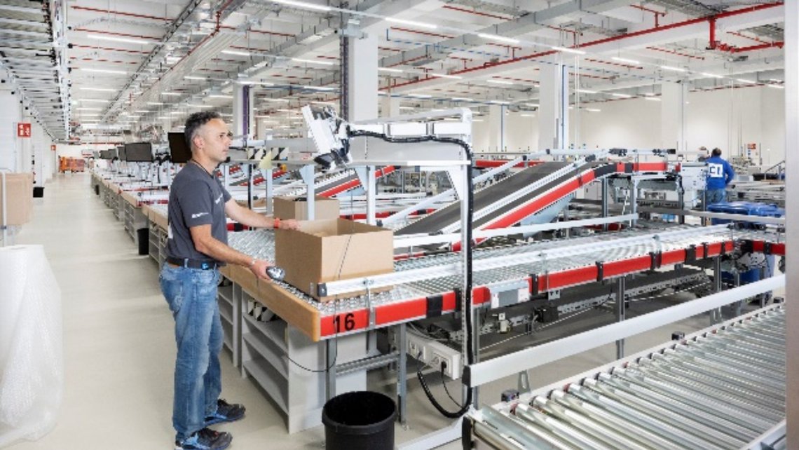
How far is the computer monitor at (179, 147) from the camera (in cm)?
513.3
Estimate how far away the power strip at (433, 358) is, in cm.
273.2
